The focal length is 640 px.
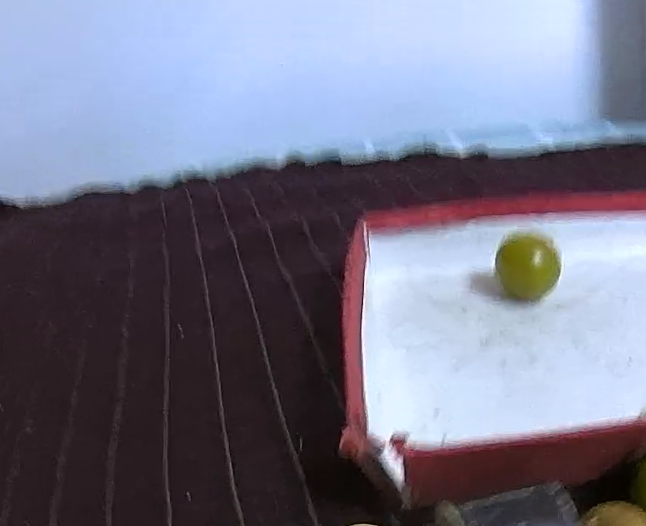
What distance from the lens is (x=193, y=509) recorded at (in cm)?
21.2

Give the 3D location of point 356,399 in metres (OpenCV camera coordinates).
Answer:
(0.011, 0.044, 0.204)

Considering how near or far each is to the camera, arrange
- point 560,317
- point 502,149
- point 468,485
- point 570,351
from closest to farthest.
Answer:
1. point 468,485
2. point 570,351
3. point 560,317
4. point 502,149

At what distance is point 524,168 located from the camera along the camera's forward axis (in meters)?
0.52

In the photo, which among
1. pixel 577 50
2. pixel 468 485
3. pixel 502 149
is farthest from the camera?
pixel 577 50

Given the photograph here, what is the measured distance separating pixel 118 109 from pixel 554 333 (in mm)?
828

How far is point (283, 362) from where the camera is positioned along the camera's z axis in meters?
0.29

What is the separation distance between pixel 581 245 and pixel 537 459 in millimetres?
201

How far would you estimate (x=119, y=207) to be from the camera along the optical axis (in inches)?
22.61

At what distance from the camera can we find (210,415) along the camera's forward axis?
0.26 m

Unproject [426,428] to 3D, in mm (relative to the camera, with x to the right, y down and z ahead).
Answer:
(39, 62, 232)

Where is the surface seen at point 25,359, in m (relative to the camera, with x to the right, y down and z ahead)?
(-0.172, 0.049, 0.337)

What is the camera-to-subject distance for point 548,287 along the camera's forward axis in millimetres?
302

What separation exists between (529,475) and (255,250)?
27.3 cm

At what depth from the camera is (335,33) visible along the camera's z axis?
0.86 meters

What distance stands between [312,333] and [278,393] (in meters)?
0.05

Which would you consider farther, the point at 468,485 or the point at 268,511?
the point at 268,511

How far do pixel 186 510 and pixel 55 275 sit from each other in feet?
0.96

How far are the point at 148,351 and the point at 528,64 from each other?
72.4 cm

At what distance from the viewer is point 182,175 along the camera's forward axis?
2.087ft

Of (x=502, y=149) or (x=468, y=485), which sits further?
(x=502, y=149)

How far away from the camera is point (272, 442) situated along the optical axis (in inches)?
9.50

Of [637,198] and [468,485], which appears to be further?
[637,198]
